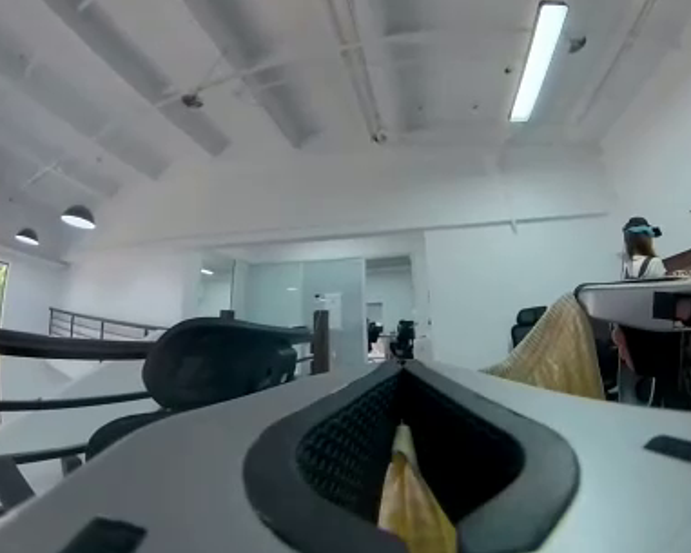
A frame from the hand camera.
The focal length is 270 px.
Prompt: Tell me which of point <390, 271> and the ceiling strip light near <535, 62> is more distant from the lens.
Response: point <390, 271>

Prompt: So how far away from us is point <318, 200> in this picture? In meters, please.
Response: 3.65 m

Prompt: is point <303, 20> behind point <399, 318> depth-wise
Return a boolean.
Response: false

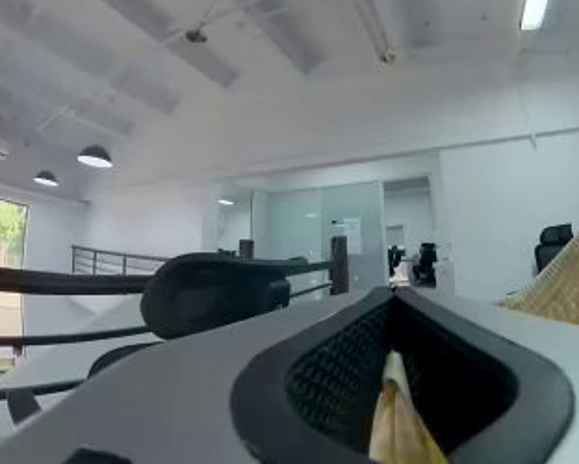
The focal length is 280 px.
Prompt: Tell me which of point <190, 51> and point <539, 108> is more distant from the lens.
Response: point <190, 51>

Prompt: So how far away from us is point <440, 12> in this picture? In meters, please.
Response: 2.04 m

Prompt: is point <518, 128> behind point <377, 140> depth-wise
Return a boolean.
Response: false

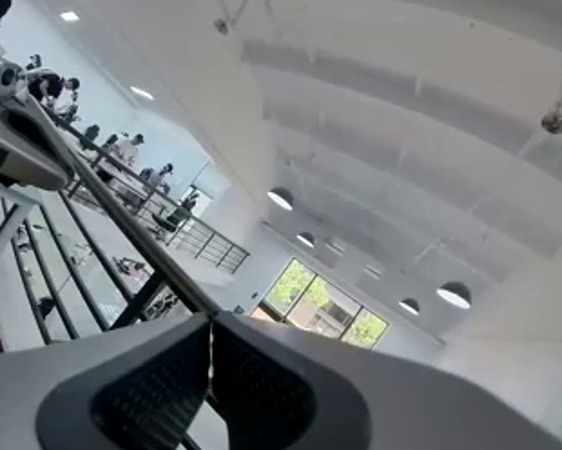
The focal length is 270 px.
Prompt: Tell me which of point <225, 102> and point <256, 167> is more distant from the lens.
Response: point <256, 167>

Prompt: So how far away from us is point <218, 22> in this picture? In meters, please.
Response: 2.47 m

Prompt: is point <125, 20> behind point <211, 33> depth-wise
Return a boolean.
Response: false

